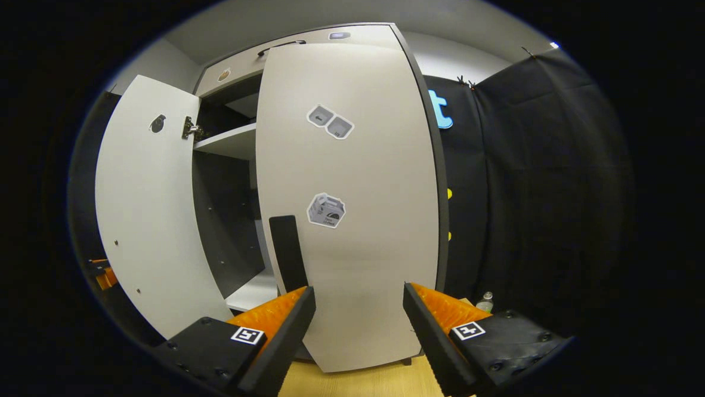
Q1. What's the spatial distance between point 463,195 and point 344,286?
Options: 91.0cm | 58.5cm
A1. 91.0cm

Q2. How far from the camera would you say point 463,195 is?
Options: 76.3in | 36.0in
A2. 36.0in

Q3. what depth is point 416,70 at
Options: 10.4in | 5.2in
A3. 10.4in

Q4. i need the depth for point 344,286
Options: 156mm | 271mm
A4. 271mm

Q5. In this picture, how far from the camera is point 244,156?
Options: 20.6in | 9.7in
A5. 20.6in

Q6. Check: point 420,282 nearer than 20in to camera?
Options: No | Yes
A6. Yes

